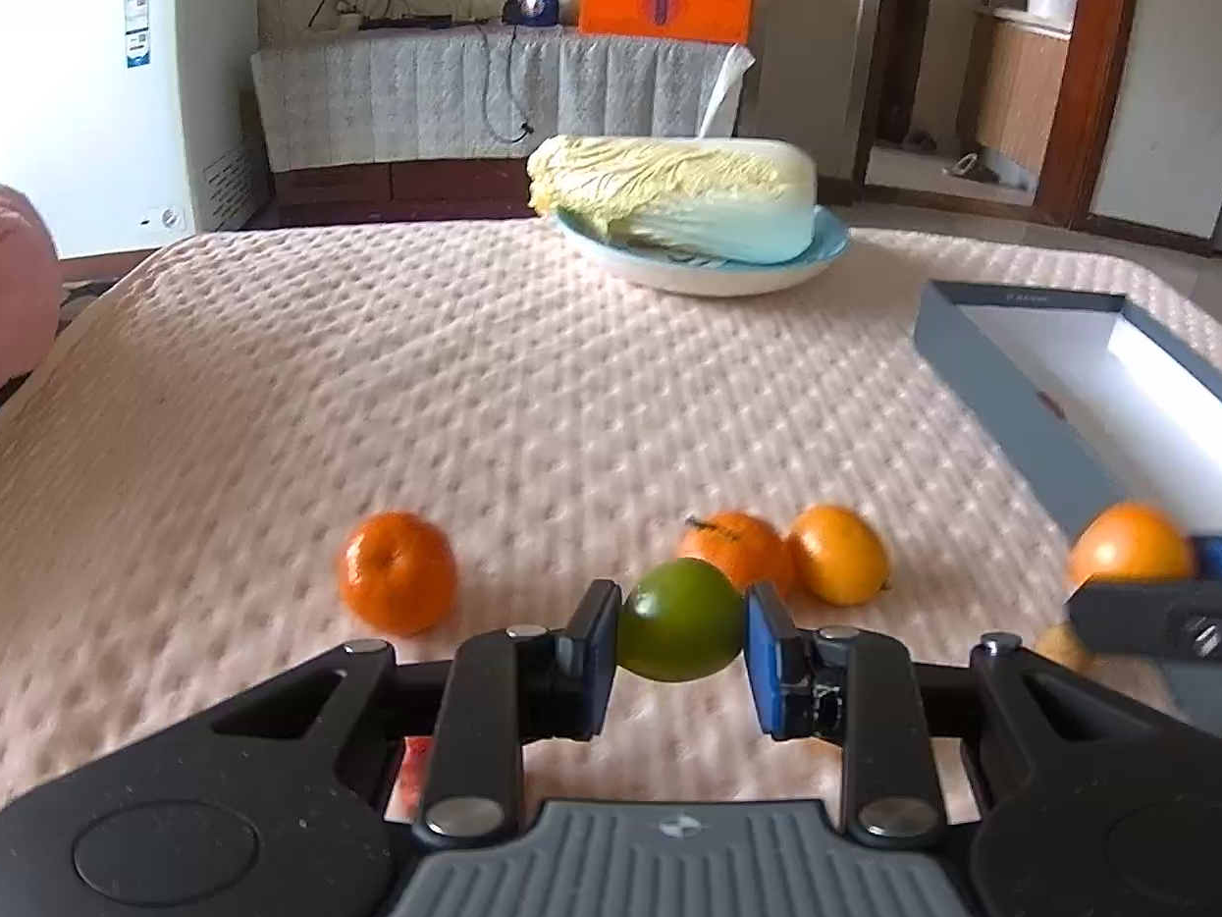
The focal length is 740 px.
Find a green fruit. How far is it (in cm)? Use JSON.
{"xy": [682, 620], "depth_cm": 14.2}
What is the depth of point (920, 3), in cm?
295.4
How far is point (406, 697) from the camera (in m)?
0.093
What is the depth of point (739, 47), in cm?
156.8
